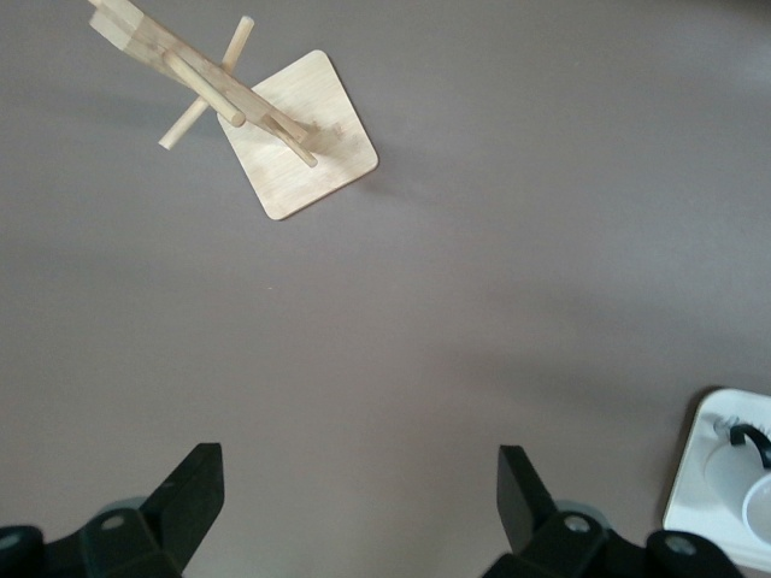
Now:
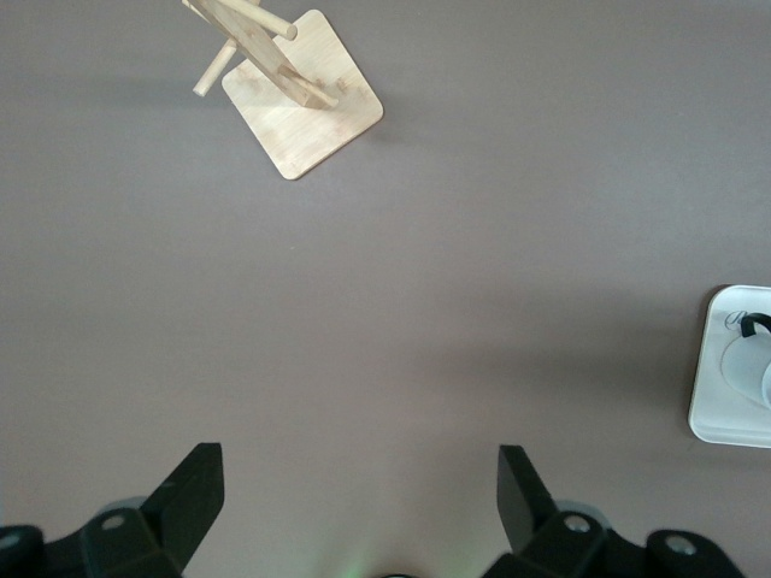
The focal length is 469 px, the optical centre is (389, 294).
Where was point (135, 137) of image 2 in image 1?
[126, 158]
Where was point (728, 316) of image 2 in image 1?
[718, 419]
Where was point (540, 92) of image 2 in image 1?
[544, 160]
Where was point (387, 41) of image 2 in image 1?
[390, 90]
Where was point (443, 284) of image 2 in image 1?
[420, 346]
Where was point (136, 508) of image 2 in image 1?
on the gripper
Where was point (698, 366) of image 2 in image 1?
[679, 467]
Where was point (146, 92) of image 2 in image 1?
[141, 113]
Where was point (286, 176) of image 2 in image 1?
[271, 216]
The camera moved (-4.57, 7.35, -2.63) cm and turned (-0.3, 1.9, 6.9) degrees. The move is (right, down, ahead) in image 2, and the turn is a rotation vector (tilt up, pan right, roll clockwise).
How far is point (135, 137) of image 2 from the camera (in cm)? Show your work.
Same point in image 1: (126, 158)
Lens distortion: small
With the camera's turn undone = (126, 158) rotated by (0.3, -1.9, -6.9) degrees = (90, 187)
Parallax in y = 187 − 137 = 50 px
Pixels from centre = 187 − 294 = -107 px
Depth = (focal length × move down − pixels from centre × move ahead) / parallax = (469 × 7.35 − (-107) × (-2.63)) / 50 = (3447.15 − 281.41) / 50 = 3165.74 / 50 = 63.3 cm
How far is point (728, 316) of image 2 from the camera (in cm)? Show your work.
Same point in image 1: (718, 419)
Lens distortion: small
With the camera's turn undone = (718, 419) rotated by (0.3, -1.9, -6.9) degrees = (707, 375)
Parallax in y = 375 − 316 = 59 px
Pixels from centre = 375 − 294 = 81 px
Depth = (focal length × move down − pixels from centre × move ahead) / parallax = (469 × 7.35 − 81 × (-2.63)) / 59 = (3447.15 − (-213.03)) / 59 = 3660.18 / 59 = 62.0 cm
